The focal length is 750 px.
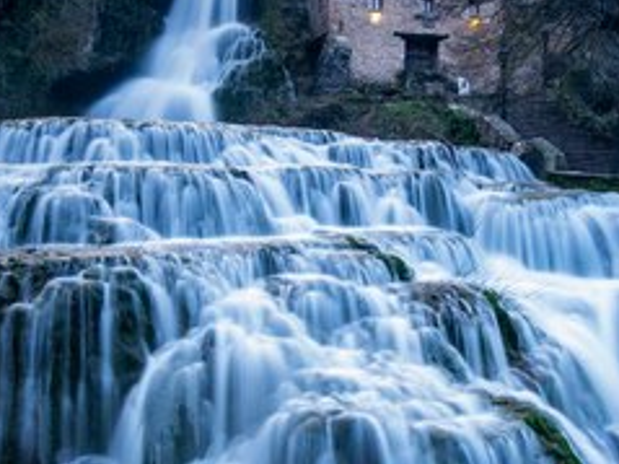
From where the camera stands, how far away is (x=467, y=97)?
98.7 feet

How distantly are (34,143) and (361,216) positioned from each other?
5922mm

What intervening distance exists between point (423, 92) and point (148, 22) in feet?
34.8

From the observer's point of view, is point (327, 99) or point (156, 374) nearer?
point (156, 374)

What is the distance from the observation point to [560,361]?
7.71 metres

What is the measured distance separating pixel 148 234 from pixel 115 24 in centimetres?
1810

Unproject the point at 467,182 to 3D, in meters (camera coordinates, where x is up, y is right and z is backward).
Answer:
(0.94, 3.07, -14.20)

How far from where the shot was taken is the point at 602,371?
7921 mm

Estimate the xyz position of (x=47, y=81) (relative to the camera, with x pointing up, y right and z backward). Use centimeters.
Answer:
(438, -753, -2355)

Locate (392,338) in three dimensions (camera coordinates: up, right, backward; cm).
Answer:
(-104, 83, -726)

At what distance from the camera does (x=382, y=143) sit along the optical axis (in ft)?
51.1

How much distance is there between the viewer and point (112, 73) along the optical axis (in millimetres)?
26644

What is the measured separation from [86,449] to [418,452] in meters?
2.60

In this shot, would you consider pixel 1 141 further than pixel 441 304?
Yes

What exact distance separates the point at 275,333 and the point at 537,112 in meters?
22.3

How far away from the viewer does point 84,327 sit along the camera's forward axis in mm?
6574

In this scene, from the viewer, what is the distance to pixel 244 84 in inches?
1086

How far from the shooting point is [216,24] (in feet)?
100

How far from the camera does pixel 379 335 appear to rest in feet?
23.9

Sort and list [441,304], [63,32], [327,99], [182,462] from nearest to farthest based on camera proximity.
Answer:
[182,462] → [441,304] → [63,32] → [327,99]

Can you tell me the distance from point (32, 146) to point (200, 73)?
580 inches

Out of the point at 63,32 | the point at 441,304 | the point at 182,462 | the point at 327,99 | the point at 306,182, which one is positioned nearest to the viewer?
the point at 182,462

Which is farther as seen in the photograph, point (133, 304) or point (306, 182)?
point (306, 182)
